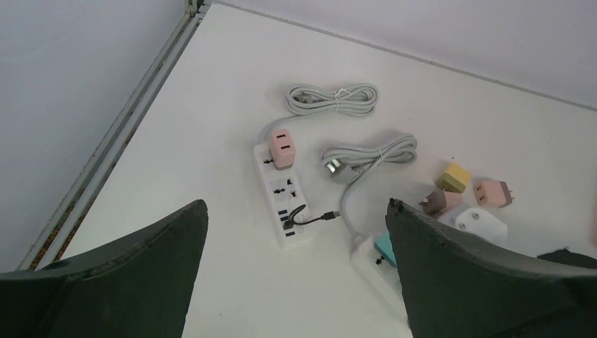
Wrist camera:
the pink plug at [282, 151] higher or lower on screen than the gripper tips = higher
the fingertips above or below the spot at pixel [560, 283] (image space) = above
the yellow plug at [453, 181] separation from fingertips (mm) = 422
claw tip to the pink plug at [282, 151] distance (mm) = 262
